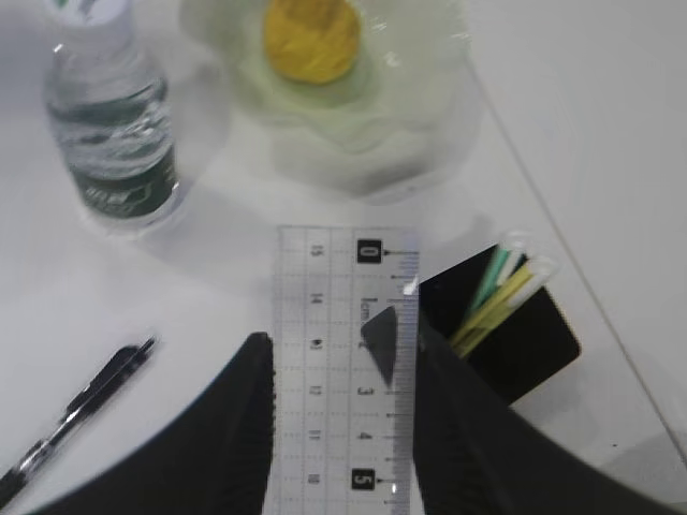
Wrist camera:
[INFO] the spot at pixel (152, 49) camera range: 40.9 cm
[INFO] pen holder position in the image: (521, 339)
[INFO] the spot at pixel (204, 215) depth from viewpoint: 37.1 cm
